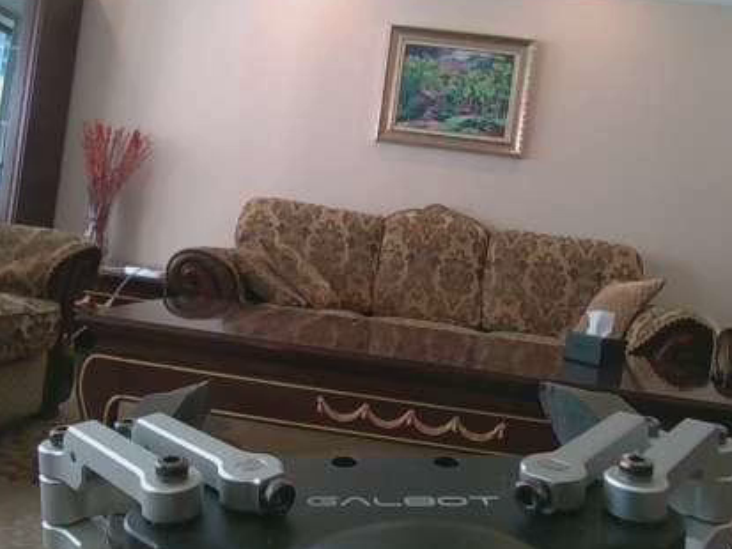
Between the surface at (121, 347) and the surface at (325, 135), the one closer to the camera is the surface at (121, 347).
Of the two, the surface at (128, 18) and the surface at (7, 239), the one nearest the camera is the surface at (7, 239).
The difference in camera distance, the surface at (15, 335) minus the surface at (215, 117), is -1.77 m.
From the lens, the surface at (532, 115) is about 3.66 m away.
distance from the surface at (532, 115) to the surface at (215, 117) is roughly 1.72 m
